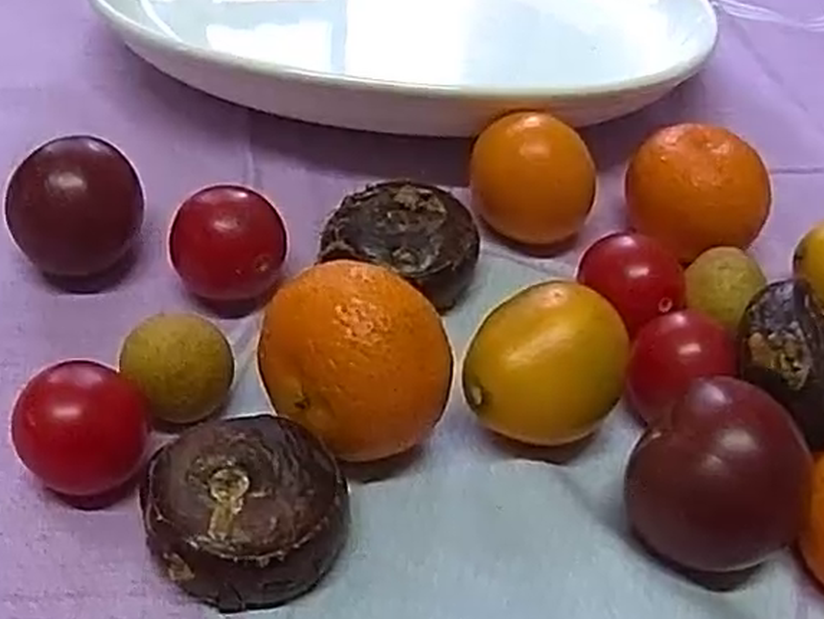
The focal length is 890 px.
- the red tomato at 79,419 width across: 3cm
- the small orange fruit at 351,341 width estimate: 4cm
- the red tomato at 79,419 distance from the small orange fruit at 351,341: 6cm
- closer: the white plate or the red tomato at 79,419: The red tomato
